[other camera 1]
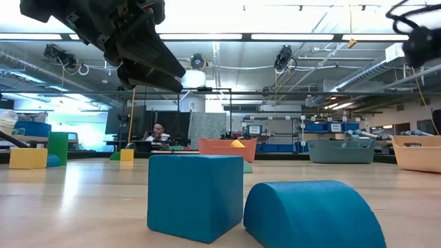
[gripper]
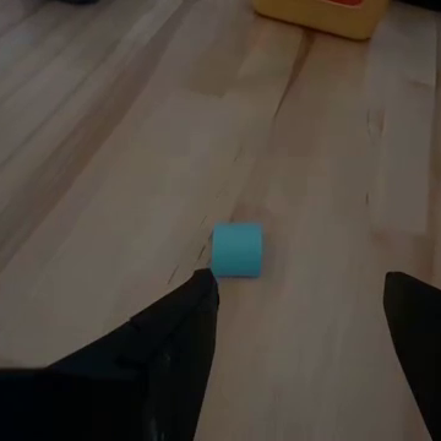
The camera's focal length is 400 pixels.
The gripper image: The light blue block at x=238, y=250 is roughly 29 millimetres across.
